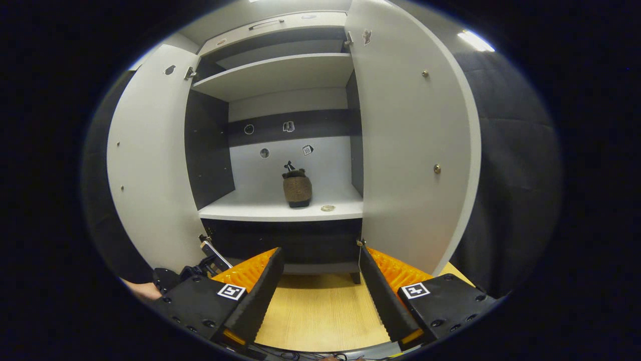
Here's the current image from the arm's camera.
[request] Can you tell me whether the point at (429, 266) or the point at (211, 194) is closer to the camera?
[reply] The point at (429, 266)
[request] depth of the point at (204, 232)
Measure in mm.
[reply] 384 mm
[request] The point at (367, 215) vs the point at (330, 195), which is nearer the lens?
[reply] The point at (367, 215)
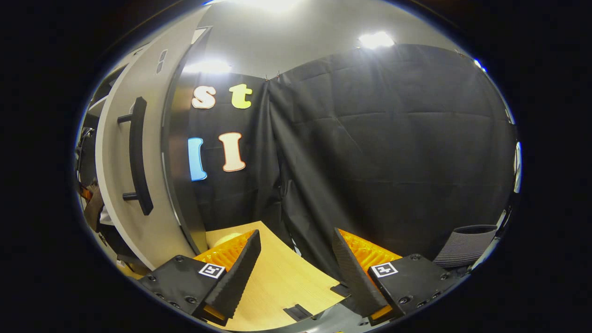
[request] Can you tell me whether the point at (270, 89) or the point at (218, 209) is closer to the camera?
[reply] The point at (218, 209)
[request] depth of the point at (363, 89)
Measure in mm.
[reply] 603 mm
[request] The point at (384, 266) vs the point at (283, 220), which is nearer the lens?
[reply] The point at (384, 266)
